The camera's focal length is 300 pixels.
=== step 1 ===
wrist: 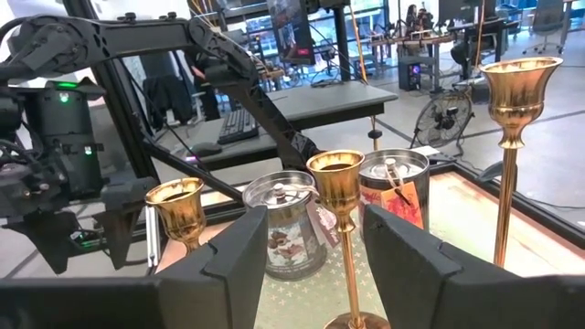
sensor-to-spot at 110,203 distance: 12 inches
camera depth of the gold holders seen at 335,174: 6 inches
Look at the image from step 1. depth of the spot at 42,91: 12 inches
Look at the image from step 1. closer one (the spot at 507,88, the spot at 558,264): the spot at 507,88
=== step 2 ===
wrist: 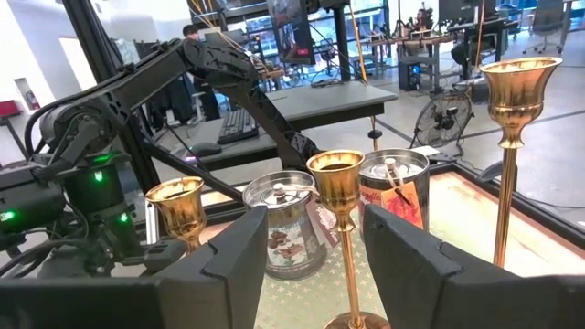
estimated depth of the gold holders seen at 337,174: 6 inches
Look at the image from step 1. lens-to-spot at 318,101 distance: 45 inches
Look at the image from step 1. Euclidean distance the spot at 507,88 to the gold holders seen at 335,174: 4 inches
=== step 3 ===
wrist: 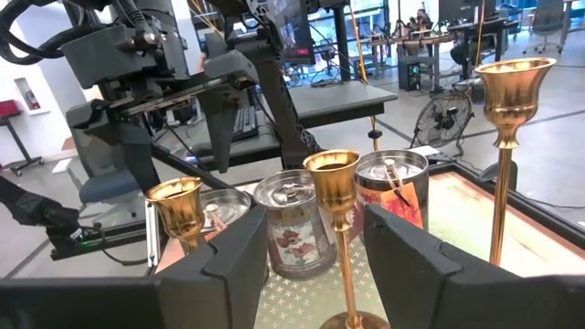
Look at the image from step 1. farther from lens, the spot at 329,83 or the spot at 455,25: the spot at 455,25
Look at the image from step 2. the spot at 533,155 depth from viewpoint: 96 inches
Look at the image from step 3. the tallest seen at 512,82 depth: 6 inches
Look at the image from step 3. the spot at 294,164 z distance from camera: 26 inches
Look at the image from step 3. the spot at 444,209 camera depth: 24 inches
